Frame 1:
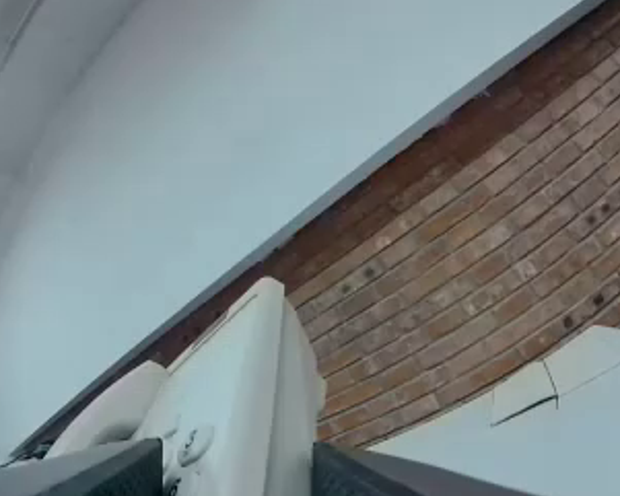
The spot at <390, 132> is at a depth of 33.2 in.
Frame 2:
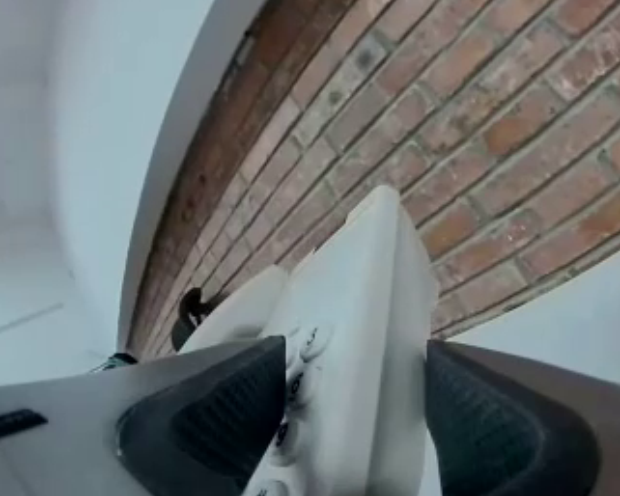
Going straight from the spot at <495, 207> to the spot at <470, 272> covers 4.5 in.
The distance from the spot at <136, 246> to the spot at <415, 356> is 45.4 in.
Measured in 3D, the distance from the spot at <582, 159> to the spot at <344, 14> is 17.0 in.
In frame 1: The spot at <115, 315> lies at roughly 44.0 in from the camera.
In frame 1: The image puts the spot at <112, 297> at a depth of 44.9 in.
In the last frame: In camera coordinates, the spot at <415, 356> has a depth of 4.1 in.
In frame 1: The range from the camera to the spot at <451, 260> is 34.6 in.
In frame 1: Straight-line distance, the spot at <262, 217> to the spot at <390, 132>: 16.9 in.
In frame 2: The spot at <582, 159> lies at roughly 10.4 in from the camera.
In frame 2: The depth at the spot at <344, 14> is 15.4 in.
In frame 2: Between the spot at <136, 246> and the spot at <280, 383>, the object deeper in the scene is the spot at <136, 246>.
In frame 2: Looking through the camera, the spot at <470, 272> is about 16.6 in away.
